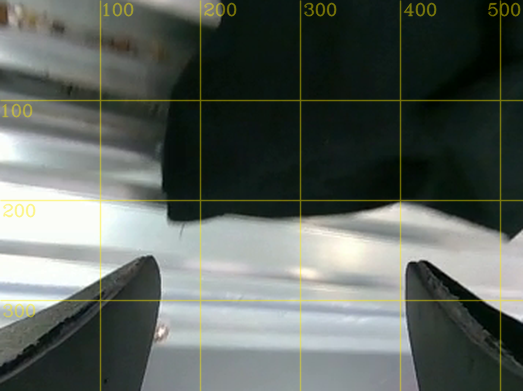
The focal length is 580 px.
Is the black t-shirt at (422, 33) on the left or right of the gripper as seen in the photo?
Going by the photo, right.
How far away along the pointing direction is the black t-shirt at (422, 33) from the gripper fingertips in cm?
6.0 centimeters in the pointing direction.
